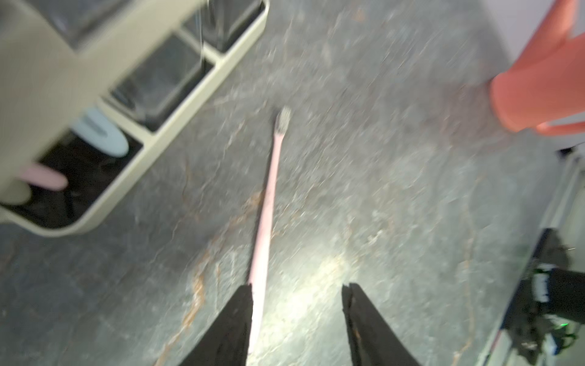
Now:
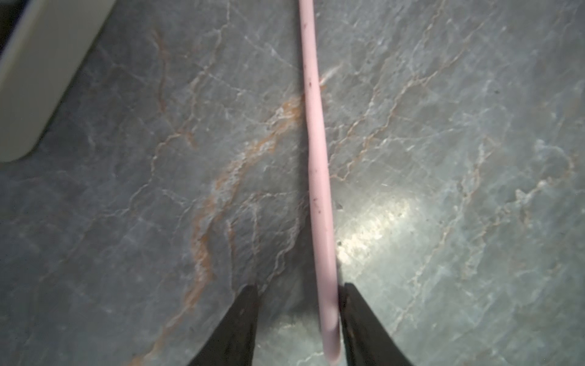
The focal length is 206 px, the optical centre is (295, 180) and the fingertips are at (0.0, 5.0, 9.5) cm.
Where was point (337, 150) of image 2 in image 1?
[278, 219]
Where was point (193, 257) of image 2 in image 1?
[192, 289]
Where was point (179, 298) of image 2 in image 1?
[180, 320]
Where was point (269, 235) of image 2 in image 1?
[241, 270]
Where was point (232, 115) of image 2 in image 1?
[223, 203]
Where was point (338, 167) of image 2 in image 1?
[279, 228]
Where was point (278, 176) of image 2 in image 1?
[247, 235]
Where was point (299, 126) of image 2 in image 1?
[259, 207]
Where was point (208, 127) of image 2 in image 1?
[209, 209]
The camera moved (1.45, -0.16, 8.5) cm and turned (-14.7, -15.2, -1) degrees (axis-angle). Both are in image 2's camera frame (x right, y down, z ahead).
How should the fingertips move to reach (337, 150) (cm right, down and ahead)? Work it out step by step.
In image 1: (278, 219)
Lens distortion: small, but non-square pixels can throw off triangulation
Depth by eye ≈ 9.4 cm
Right of the camera = (x − centre x) × depth ÷ focal length = (337 − 295) × 9.4 ÷ 206 = 1.9 cm
Down from the camera = (y − centre y) × depth ÷ focal length = (150 − 180) × 9.4 ÷ 206 = -1.4 cm
Offset = (right, down, depth) − fingertips = (1.9, -1.4, 9.4) − (0.0, 5.0, 9.5) = (1.9, -6.4, -0.1) cm
Would the fingertips close on that exact spot? no
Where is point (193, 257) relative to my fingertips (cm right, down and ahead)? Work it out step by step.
In image 1: (192, 289)
Lens distortion: small
With the camera's turn undone = (192, 289) rotated by (14.7, 15.2, 1) degrees = (258, 221)
Disparity in x = 258 − 193 = 65 px
Pixels from centre = 258 − 295 = -37 px
Depth = (focal length × move right − pixels from centre × move ahead) ÷ disparity = (206 × 1.45 − (-37) × 8.5) ÷ 65 = (298.7 − (-314.5)) ÷ 65 = 613.2 ÷ 65 = 9.4 cm
Right of the camera ≈ -4.7 cm
Down from the camera ≈ 3.3 cm
Offset = (right, down, depth) − fingertips = (-4.7, 3.3, 9.4) − (0.0, 5.0, 9.5) = (-4.7, -1.7, -0.1) cm
Would the fingertips close on that exact spot? maybe
